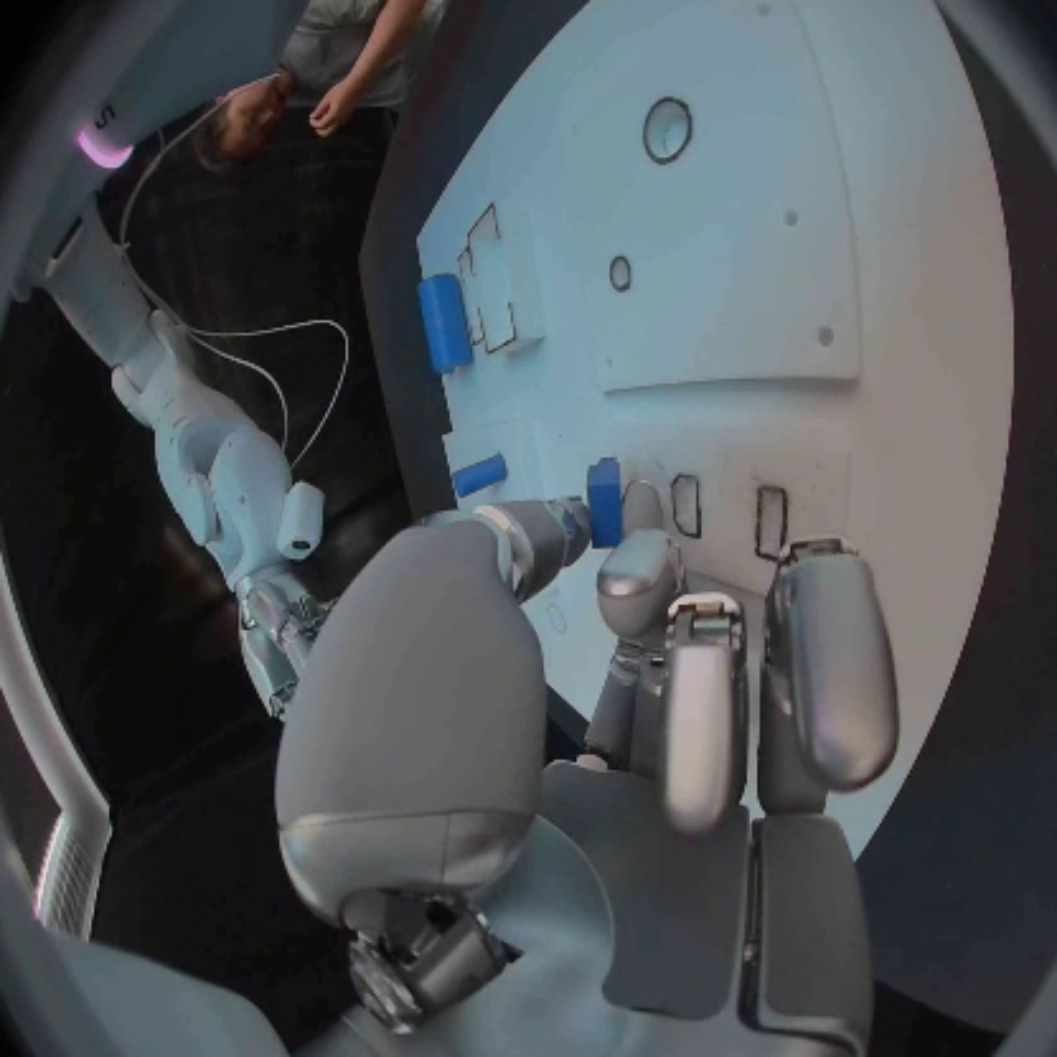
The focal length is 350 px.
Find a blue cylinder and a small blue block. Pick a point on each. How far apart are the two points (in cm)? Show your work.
Blue cylinder: pixel (491, 471), depth ~ 23.2 cm
Small blue block: pixel (440, 298), depth ~ 21.4 cm
Difference in the image plane ~ 11.2 cm
Depth difference = 23.2 - 21.4 = 1.8 cm
Straight-line distance = sqrt(difference in the image plane**2 + depth difference**2) = sqrt(11.2**2 + 1.8**2) = 11.3 cm
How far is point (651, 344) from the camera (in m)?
0.126
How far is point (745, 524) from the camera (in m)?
0.122
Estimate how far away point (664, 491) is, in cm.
14.8
